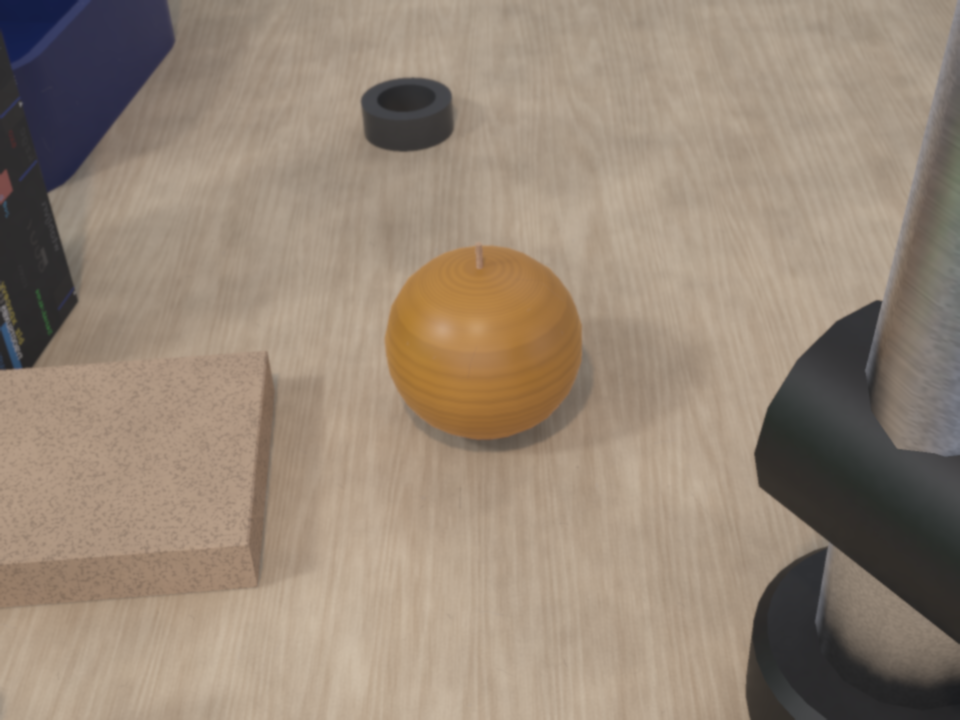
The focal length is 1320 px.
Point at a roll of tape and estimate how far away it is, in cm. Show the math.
Position in the image: (407, 125)
Opposite edges: (362, 117), (452, 111)
Size in pixels = √((452 − 362)² + (117 − 111)²) = 90 px
Real size ≈ 4.8 cm
Distance from the camera = focal length × real size ÷ size in pixels = 1320 × 4.8 ÷ 90 = 70.4 cm
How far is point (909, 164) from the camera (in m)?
0.67
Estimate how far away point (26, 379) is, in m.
0.53
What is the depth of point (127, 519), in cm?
46.3
